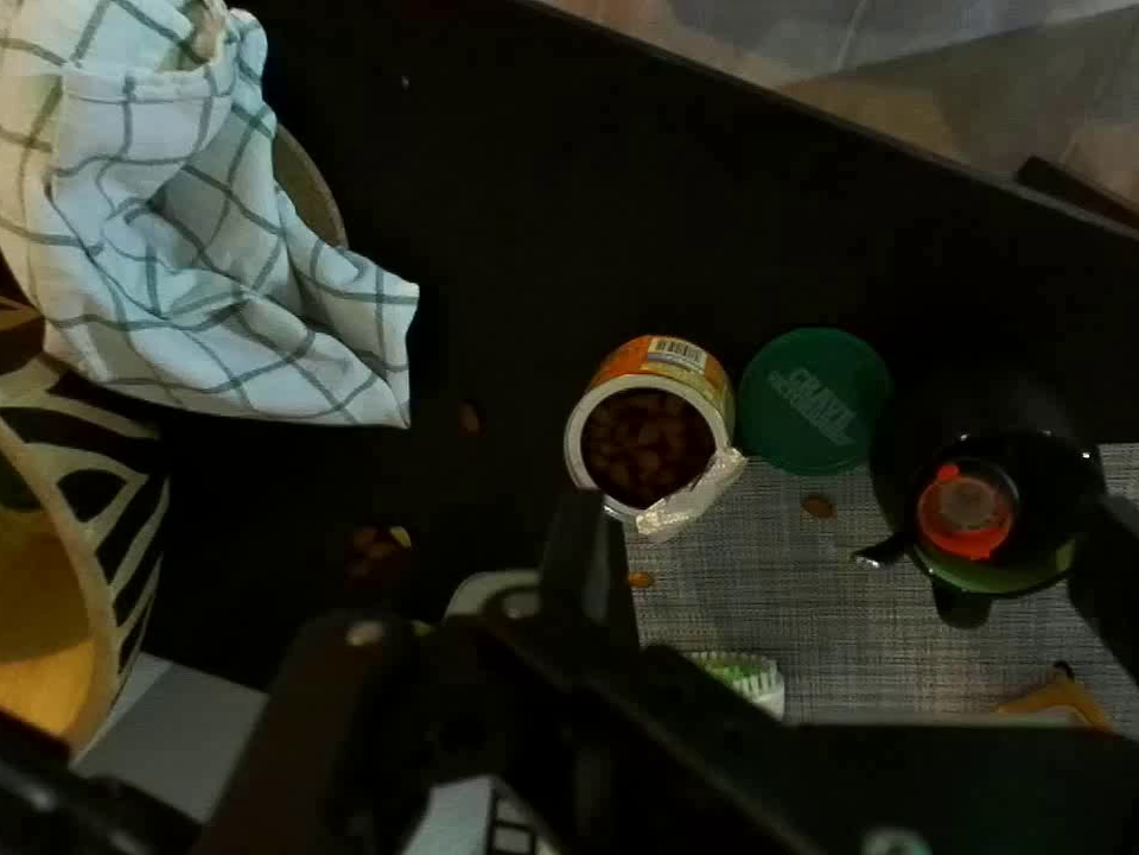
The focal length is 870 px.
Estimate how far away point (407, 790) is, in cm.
11.1
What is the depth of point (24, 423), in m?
0.407
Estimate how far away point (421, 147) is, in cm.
46.0
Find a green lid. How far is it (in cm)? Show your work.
Position in the image: (815, 399)
Edges: (787, 473), (833, 328)
Apparent size = sqrt((833 - 787)**2 + (473 - 328)**2) = 152 px
True size ~ 9.1 cm
Distance from the camera = focal length * true size / apparent size = 870 * 9.1 / 152 = 52.1 cm
